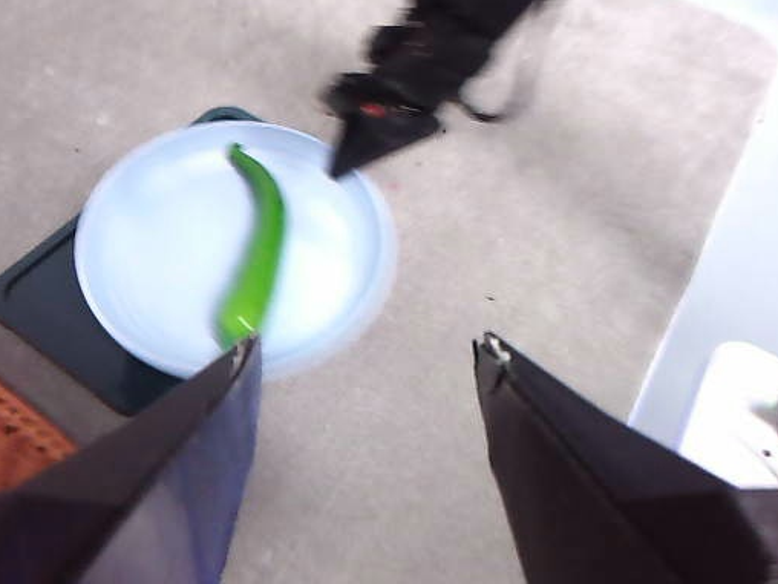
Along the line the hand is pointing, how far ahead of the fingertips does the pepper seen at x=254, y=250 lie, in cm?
Approx. 31.6 cm.

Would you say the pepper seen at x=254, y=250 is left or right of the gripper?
Left.

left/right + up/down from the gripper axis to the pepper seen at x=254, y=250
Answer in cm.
Left 7.9 cm / down 11.3 cm.

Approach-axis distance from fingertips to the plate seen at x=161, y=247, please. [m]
Approx. 0.314 m.

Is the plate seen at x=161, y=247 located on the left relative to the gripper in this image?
Yes.

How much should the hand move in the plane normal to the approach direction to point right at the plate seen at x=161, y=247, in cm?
Left 14.0 cm / down 11.0 cm.

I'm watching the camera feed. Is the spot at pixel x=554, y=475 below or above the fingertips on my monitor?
Below.

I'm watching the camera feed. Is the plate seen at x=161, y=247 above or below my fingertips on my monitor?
Above.

